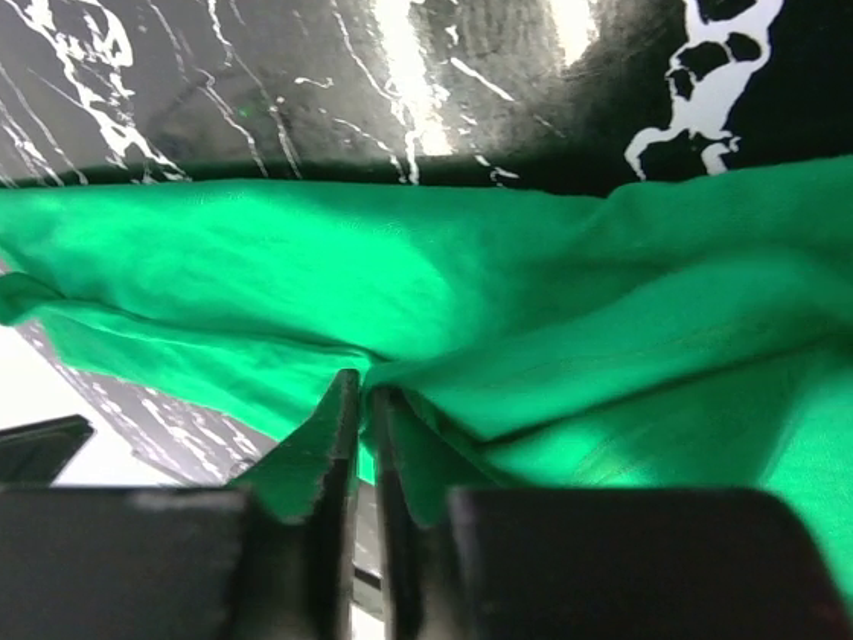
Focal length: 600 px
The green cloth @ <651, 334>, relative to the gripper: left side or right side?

Right, judging by the image.

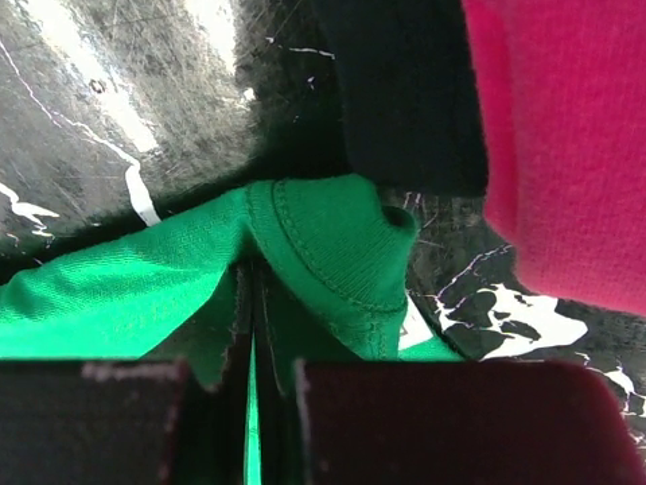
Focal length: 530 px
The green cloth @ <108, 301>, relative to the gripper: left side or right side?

Left, judging by the image.

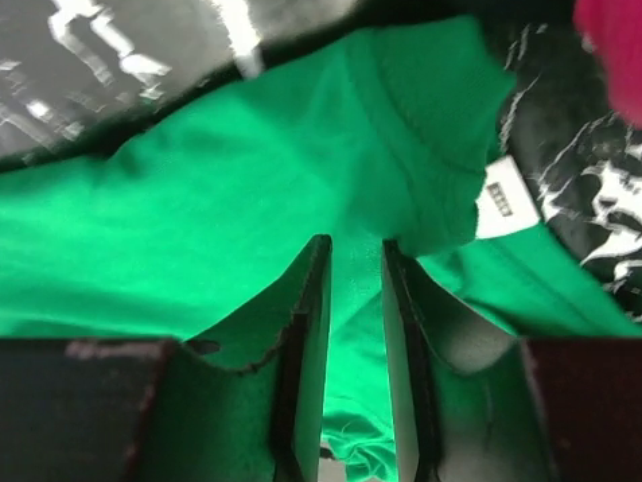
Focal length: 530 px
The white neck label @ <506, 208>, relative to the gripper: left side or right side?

Right, judging by the image.

